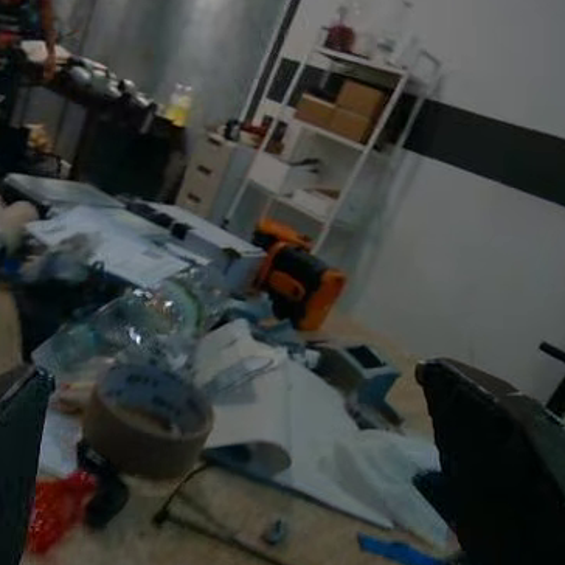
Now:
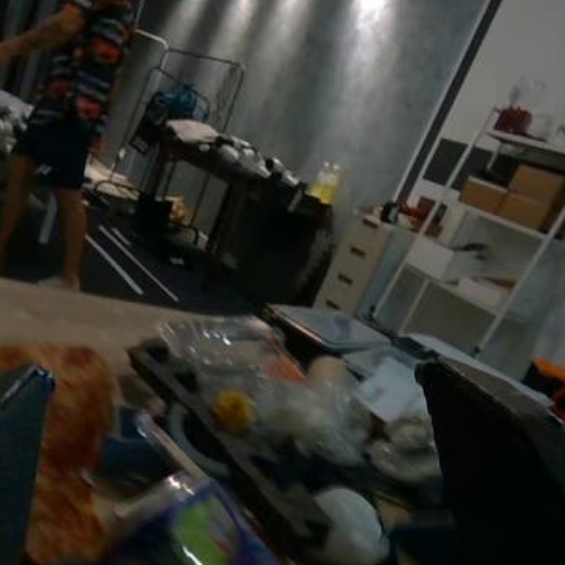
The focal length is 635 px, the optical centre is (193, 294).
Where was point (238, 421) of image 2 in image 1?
out of view
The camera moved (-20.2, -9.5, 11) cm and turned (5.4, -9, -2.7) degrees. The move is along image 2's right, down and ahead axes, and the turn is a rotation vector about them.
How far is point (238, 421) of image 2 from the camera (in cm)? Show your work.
In image 1: out of view, so can't triangulate
Estimated depth ~ 41.2 cm
